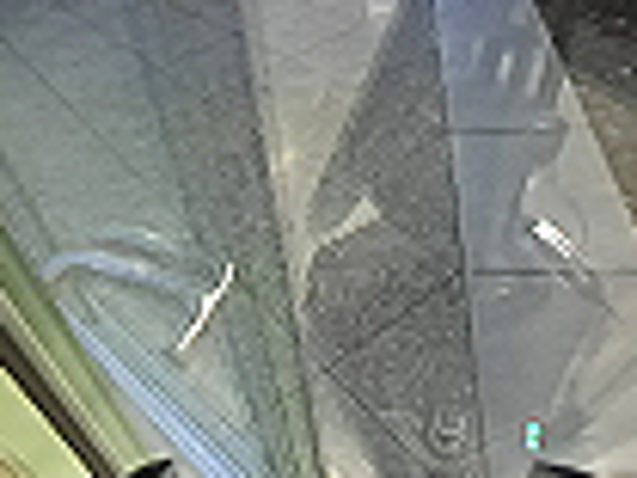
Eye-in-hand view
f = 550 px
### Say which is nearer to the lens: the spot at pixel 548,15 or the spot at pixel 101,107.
the spot at pixel 548,15

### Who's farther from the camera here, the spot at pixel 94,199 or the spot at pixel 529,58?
the spot at pixel 94,199

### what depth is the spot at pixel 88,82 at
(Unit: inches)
10.7 in

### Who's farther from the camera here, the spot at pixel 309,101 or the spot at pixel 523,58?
the spot at pixel 309,101

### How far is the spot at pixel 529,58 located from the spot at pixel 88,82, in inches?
8.3 in

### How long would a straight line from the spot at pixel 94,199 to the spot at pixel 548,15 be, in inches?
11.4 in

